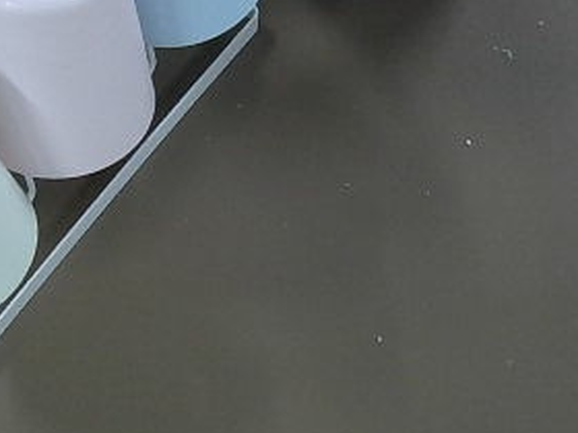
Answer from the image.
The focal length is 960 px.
From the viewpoint of this photo, the cup rack at x=108, y=190 is 17.8 inches away.
Of the two, point x=376, y=38 and point x=48, y=5, the farther is point x=376, y=38.
The camera is separated from point x=366, y=29 by 19.6 inches.
The distance from the camera to point x=482, y=128 minus the distance to point x=124, y=3 comes out to 5.7 inches.
As the crow flies, point x=482, y=128 to point x=376, y=38 is 2.8 inches.
In this image, the depth of point x=139, y=429 is roughly 16.5 inches.
